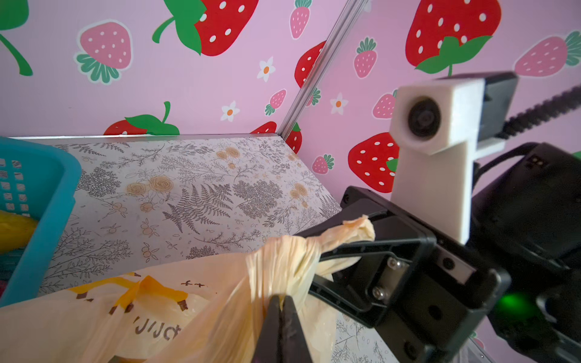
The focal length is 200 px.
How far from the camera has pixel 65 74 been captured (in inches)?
12.38

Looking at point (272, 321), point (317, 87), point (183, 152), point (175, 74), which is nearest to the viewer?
point (272, 321)

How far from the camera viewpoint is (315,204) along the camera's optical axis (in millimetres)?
596

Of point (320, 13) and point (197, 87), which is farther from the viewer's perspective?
point (320, 13)

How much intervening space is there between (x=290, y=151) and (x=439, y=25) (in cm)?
48.5

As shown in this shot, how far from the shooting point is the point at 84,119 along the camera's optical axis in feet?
1.21

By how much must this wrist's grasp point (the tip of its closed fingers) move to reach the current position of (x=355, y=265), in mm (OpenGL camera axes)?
(49, 5, -38)

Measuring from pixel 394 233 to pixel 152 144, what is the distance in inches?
18.90

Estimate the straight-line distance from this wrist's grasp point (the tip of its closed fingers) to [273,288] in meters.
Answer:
0.009

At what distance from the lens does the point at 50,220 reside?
0.18 m

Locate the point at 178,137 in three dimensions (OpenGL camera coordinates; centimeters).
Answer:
(-25.2, 12.1, -49.7)

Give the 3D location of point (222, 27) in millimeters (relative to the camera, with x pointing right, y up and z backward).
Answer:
(-121, 311, -413)

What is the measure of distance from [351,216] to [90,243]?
34.0 centimetres

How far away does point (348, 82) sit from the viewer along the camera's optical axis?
25.13 inches

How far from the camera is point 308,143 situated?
77.6 cm

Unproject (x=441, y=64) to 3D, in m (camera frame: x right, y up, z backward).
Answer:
(0.388, 0.286, -0.491)

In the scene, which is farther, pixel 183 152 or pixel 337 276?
pixel 183 152

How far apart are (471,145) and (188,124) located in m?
0.55

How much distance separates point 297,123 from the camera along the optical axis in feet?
2.59

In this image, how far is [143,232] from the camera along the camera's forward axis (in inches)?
12.45

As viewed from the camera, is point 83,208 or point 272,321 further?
point 83,208

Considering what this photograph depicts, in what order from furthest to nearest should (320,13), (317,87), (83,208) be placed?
(317,87), (320,13), (83,208)

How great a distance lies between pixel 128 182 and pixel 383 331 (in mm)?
413

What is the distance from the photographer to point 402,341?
115 mm

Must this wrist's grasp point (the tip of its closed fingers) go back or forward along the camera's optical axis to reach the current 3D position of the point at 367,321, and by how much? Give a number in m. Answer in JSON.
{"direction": "forward", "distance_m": 0.032}

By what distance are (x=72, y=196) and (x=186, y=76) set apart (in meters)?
0.33

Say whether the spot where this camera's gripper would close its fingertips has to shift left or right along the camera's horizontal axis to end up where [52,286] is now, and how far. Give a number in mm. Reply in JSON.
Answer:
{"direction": "left", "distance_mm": 261}
